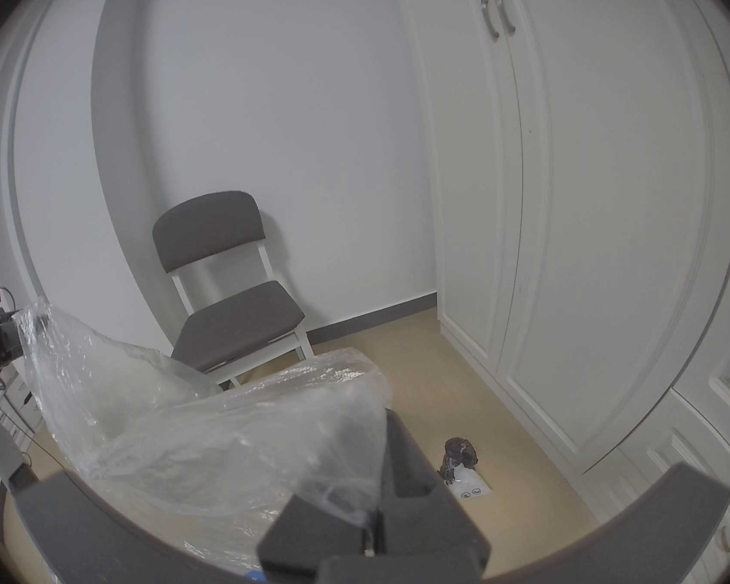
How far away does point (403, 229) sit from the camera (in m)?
0.999

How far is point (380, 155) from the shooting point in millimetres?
831

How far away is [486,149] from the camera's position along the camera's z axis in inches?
16.98

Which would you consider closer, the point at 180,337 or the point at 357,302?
the point at 180,337

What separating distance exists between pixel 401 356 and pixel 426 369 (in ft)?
0.436

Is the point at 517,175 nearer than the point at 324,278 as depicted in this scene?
Yes

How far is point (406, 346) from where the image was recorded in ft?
3.295

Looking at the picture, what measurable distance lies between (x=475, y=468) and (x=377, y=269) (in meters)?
0.867

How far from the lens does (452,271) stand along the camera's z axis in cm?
76.1

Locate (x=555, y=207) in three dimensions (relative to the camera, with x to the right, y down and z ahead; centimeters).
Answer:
(35.3, -15.7, 31.9)

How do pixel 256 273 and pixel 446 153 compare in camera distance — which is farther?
pixel 256 273

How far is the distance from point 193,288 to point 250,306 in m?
0.457

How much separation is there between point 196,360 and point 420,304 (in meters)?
1.046

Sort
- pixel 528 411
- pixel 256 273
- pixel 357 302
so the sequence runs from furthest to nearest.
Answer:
pixel 357 302, pixel 256 273, pixel 528 411

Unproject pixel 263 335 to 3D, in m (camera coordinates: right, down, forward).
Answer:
(-0.245, 0.105, 0.503)

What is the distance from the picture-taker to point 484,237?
0.549 meters

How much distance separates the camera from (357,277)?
3.417ft

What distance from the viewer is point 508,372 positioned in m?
0.576

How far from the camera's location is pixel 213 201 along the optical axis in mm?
634

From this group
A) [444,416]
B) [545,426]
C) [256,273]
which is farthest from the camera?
[256,273]

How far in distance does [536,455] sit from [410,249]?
954 millimetres

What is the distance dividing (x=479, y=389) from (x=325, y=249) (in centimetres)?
83.0

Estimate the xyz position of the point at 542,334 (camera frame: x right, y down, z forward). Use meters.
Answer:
(0.411, 0.099, 0.427)
